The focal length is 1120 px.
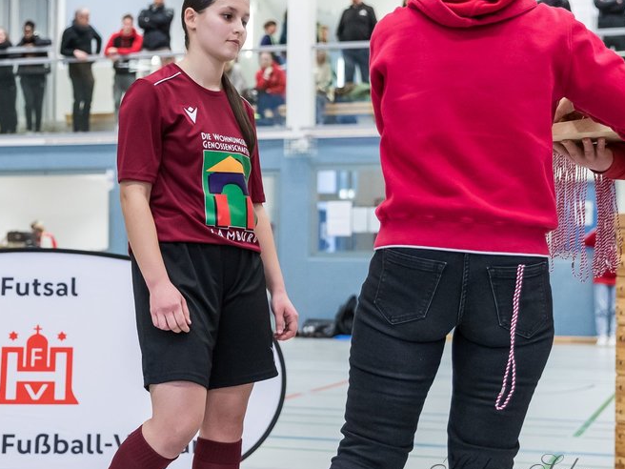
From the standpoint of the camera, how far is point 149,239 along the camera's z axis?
110 inches

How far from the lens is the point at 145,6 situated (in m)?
22.9

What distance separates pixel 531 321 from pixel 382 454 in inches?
15.1

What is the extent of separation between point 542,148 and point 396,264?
357mm

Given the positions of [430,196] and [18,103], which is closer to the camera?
[430,196]

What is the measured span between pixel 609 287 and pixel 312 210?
447cm

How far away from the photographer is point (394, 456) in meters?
2.21

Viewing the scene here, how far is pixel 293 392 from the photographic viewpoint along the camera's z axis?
328 inches

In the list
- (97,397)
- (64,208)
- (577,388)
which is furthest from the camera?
(64,208)

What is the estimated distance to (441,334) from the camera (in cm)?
218

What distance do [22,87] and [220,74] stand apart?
15393mm

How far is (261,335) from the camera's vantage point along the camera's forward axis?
3.02 metres

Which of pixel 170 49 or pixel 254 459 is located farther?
pixel 170 49

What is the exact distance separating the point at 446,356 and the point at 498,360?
37.3 feet

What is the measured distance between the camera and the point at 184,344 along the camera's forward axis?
9.20 ft

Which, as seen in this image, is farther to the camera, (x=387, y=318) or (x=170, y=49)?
(x=170, y=49)

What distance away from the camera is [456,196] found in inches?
84.7

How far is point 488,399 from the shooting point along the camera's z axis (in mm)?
2172

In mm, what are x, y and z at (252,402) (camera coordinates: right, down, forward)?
(-239, 676, 4474)

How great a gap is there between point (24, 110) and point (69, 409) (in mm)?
14072

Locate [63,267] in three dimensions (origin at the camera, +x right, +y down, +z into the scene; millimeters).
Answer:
(-1042, 137, 4606)

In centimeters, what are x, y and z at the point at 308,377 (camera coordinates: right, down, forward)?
(-4, 123, 966)

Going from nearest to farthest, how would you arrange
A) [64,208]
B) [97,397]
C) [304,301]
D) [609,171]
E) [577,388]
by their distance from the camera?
[609,171], [97,397], [577,388], [304,301], [64,208]
